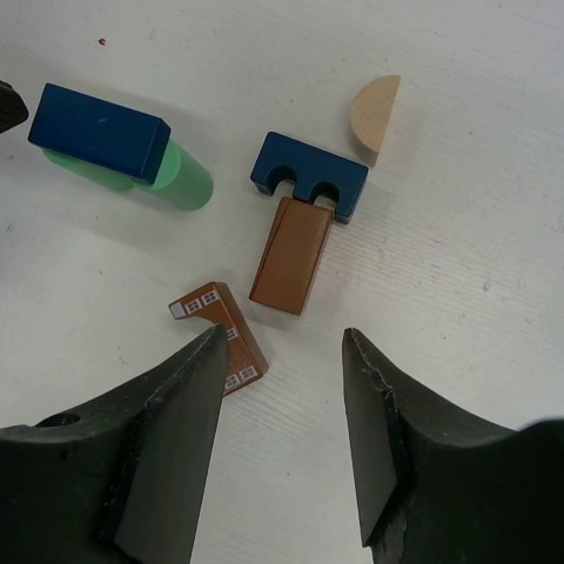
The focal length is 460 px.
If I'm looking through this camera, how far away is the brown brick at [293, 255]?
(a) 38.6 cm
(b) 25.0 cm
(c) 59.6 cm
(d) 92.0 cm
b
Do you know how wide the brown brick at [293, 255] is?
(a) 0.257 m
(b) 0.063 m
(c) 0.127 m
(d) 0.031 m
d
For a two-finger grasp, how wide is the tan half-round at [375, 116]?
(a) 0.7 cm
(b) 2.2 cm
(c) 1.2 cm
b
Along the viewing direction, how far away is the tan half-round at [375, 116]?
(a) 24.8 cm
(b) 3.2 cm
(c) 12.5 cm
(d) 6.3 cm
a
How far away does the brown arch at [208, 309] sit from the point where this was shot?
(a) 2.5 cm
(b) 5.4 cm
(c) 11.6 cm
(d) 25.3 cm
d
